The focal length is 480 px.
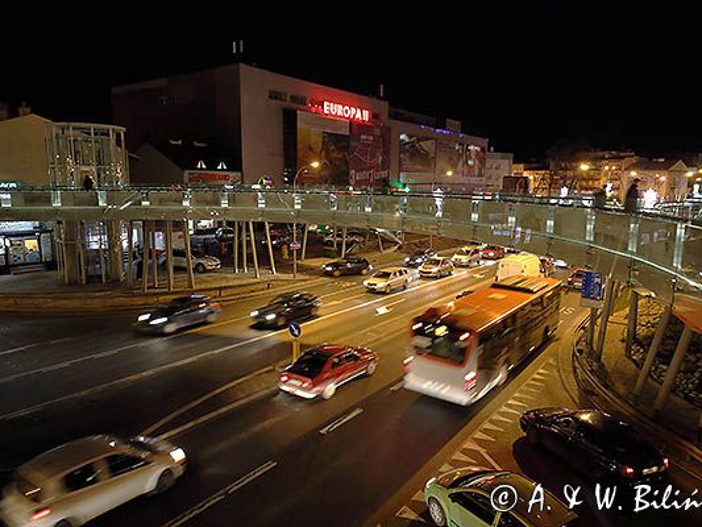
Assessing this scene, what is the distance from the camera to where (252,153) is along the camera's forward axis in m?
50.8

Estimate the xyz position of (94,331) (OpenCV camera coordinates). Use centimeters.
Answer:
(-1023, 270, 1950)

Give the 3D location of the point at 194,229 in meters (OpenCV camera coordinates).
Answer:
(-14.72, -3.16, 45.75)

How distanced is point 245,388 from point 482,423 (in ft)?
22.2

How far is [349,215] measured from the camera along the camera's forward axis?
63.3 feet

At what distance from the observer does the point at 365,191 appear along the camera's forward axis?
21537 mm

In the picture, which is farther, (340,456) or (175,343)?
(175,343)

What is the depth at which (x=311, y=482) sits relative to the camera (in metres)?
9.60

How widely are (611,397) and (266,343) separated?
38.1ft

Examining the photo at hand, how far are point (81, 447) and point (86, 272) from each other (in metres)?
20.8

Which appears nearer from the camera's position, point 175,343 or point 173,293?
point 175,343

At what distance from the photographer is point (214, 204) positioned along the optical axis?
72.3ft

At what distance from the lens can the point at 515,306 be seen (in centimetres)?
1485

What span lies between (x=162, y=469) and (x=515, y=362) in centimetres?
1095

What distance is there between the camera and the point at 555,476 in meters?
9.99

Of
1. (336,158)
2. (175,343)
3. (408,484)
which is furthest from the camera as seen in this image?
(336,158)

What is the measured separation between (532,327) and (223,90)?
44.2 meters

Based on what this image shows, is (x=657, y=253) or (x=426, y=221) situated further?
(x=426, y=221)

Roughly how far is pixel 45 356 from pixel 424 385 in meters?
12.8

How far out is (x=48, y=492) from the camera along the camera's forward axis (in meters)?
7.95

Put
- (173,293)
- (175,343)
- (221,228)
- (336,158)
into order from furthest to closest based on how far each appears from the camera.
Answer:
(336,158) > (221,228) > (173,293) > (175,343)

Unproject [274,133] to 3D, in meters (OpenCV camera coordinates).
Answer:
(-8.34, -14.22, 53.05)

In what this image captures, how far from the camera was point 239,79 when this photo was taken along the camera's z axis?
49004 millimetres
